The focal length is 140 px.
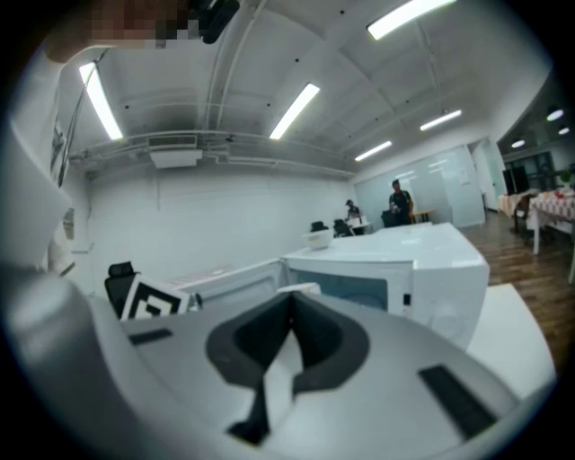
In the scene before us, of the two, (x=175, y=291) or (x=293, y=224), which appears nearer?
(x=175, y=291)

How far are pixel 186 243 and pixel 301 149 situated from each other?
3997 millimetres

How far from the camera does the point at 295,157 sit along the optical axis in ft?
12.036

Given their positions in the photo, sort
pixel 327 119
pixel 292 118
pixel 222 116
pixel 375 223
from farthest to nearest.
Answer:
pixel 375 223 > pixel 327 119 > pixel 222 116 > pixel 292 118

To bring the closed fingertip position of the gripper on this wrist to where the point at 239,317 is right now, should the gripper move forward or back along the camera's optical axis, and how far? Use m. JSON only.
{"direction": "back", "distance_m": 0.044}

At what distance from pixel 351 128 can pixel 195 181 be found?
467.4cm

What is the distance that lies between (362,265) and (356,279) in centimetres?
30.8

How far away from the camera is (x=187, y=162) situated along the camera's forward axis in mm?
2215

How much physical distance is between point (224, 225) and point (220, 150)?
1.618 metres

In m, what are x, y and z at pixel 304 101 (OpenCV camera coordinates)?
(0.187, -1.790, 1.541)

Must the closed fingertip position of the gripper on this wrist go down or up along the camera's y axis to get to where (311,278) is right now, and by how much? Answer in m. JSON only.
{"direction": "down", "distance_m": 0.138}

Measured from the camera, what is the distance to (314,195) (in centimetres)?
426.6

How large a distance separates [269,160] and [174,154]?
203.1 centimetres

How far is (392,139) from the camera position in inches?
140.43

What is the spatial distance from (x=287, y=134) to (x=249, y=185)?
188.2 centimetres

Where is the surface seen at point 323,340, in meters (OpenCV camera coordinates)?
(0.019, 0.068, 0.064)

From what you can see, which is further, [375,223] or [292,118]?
[375,223]

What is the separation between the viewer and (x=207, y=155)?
2.295 metres

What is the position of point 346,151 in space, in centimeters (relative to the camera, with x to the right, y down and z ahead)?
(215.4, -289.8, 466.9)

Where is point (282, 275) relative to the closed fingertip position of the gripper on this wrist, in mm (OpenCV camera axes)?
(-19, 98, 284)

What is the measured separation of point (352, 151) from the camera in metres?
4.649

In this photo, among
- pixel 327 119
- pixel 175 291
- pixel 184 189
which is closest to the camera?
pixel 175 291

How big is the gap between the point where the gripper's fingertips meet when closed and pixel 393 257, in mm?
186

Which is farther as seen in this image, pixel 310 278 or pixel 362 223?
pixel 362 223

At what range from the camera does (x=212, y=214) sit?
8.852 feet

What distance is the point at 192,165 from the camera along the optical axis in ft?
7.953

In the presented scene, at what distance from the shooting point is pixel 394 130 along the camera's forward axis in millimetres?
3406
